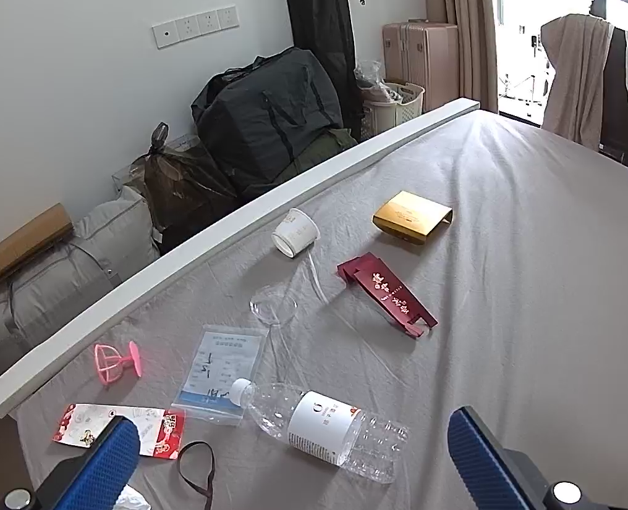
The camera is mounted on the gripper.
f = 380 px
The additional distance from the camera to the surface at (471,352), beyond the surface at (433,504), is 14 centimeters.
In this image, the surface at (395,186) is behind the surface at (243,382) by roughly 37 centimeters.
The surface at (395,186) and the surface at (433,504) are 61 centimeters apart.
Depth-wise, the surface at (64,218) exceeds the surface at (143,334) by 32 centimeters.
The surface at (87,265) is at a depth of 88 centimeters.
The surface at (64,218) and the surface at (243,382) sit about 77 centimeters from each other.
